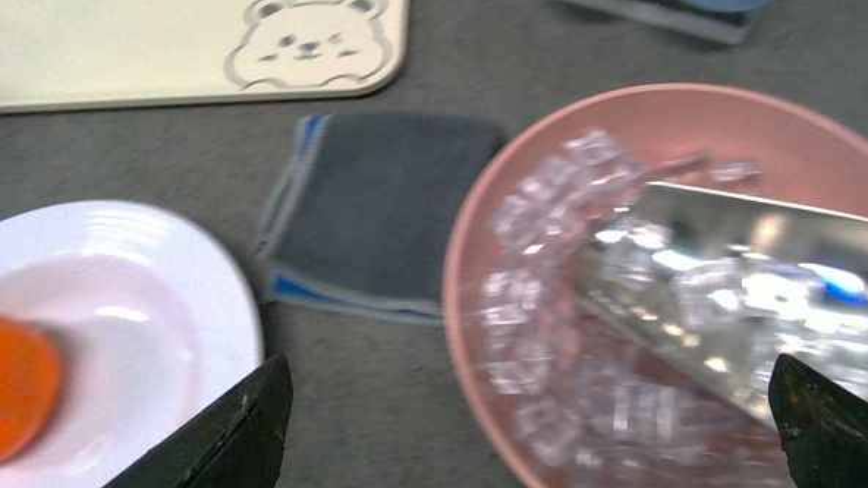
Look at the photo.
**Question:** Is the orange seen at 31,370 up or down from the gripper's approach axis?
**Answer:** Down.

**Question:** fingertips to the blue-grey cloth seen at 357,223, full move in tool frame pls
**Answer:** Left 2.9 in; down 3.6 in; forward 8.7 in.

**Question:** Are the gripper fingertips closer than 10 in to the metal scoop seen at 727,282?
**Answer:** Yep.

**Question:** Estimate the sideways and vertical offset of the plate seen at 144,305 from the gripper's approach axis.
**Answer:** Left 7.4 in; down 4.8 in.

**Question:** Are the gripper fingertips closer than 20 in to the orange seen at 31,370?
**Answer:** Yep.

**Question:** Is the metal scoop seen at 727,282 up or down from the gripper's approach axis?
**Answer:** Down.

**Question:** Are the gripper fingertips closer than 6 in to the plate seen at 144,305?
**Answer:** Nope.

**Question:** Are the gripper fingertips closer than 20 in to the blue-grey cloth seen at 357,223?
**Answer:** Yep.

